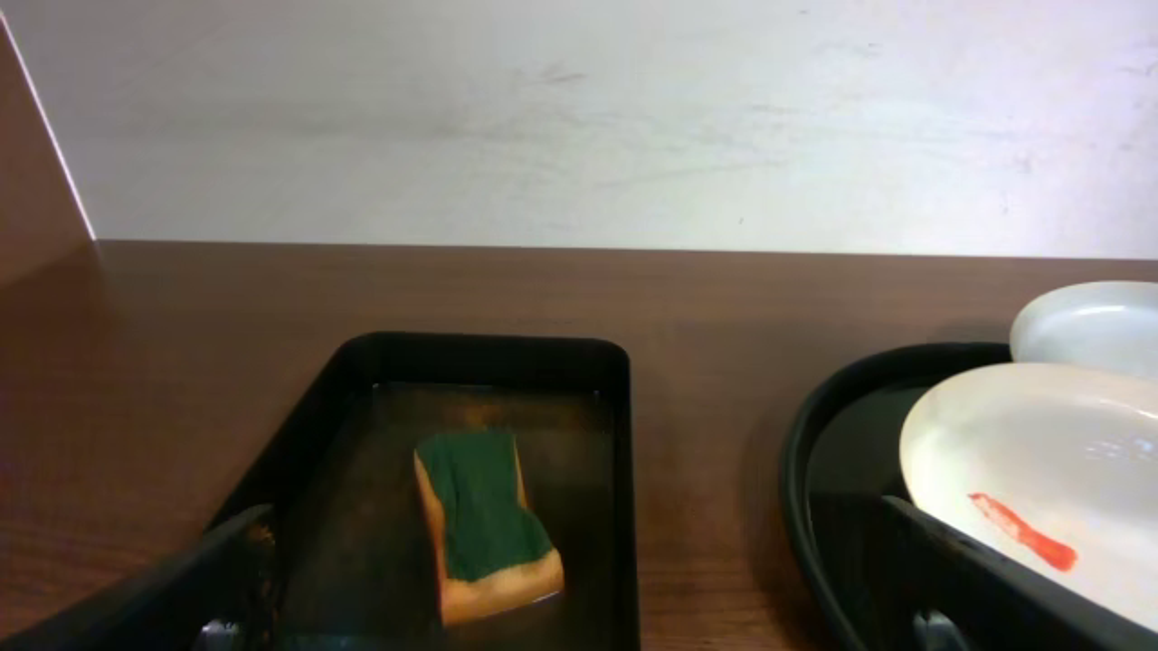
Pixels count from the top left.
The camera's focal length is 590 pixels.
1. The smeared plate at (1026, 434) would fall on which page of a book spread, right or left, if the image is printed as-is?
(A) right
(B) left
A
2. If a marble started at the smeared plate at (1026, 434) and rolled straight toward the left edge of the photo, would it cross the photo's centre line?
(A) no
(B) yes
B
